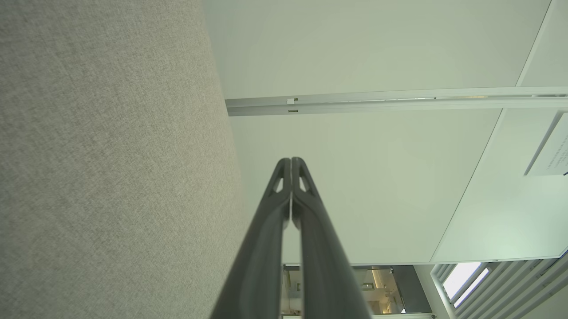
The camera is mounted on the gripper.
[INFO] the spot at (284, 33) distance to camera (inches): 24.9
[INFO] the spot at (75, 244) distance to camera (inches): 5.3
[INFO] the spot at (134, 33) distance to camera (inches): 7.2
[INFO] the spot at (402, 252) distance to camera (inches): 45.9
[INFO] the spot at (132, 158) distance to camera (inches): 7.1
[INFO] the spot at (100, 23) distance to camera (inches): 6.0
